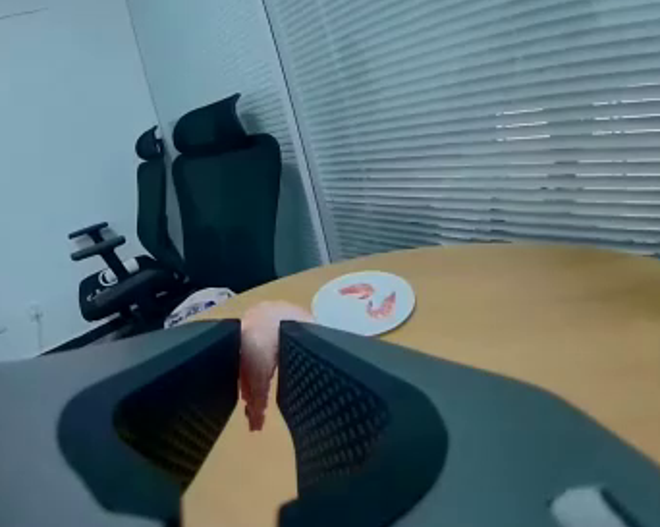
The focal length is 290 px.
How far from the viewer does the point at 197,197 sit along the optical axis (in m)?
0.93

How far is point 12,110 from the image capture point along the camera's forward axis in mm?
804

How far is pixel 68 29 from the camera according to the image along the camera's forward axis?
2.731 feet

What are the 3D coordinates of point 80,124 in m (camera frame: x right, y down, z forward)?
(-1.357, -0.693, 1.086)

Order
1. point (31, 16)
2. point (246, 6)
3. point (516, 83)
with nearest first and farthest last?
point (516, 83) → point (246, 6) → point (31, 16)

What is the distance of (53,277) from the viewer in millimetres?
1240

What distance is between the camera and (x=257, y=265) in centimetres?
88.6

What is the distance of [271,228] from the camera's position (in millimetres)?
816

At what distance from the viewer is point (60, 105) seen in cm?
97.6

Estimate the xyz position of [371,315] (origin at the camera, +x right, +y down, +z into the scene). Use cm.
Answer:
(5.9, 7.4, 43.1)

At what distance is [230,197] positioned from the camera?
856mm

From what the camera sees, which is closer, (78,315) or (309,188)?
(309,188)

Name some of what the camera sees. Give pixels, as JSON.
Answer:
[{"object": "shrimp", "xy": [259, 369]}]

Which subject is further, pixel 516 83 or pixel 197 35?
pixel 197 35

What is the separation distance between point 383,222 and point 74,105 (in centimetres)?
168.9

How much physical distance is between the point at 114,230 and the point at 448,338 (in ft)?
5.77

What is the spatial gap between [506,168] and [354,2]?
443 mm

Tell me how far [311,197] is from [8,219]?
1650 millimetres
